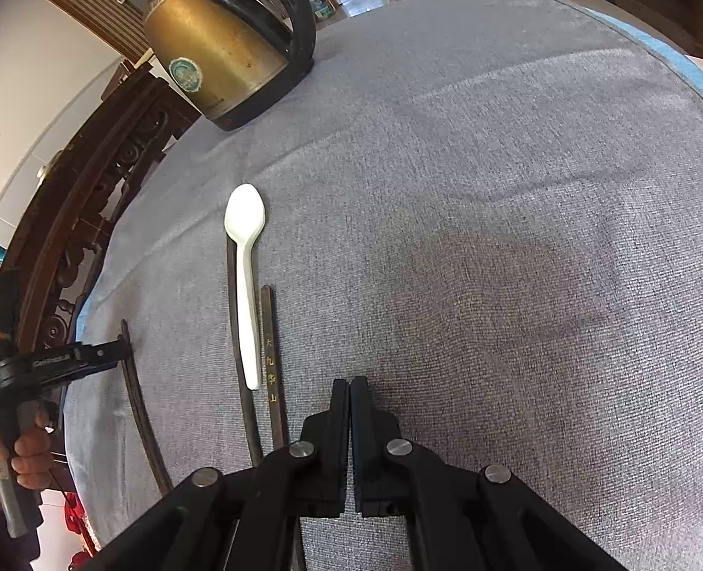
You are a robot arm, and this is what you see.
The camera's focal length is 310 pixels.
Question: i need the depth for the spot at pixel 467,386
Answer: Approximately 104 mm.

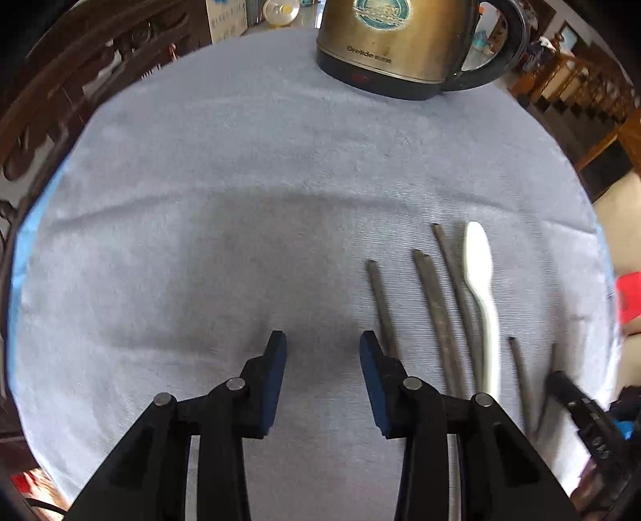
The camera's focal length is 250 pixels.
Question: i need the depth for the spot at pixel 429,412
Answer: Approximately 60 mm.

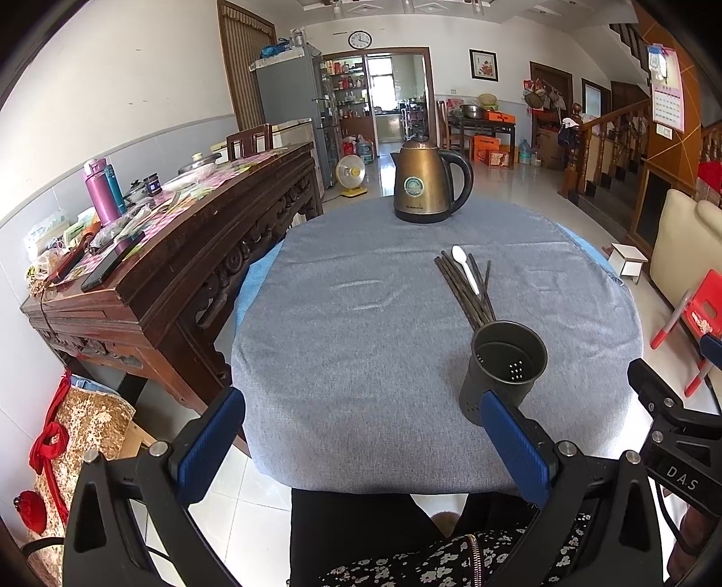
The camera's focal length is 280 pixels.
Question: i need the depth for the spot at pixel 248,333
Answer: Approximately 419 mm.

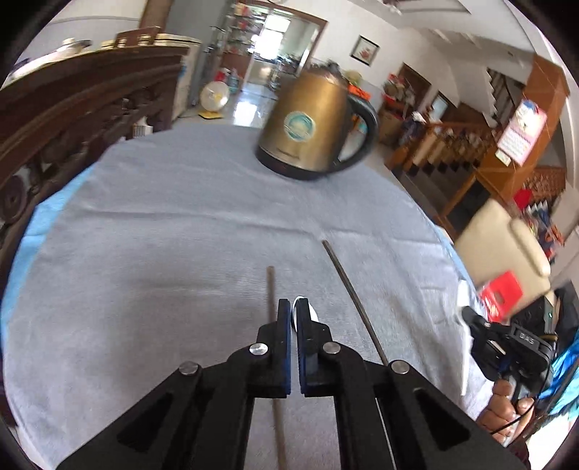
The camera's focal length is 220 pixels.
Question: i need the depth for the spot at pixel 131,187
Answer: Approximately 254 mm.

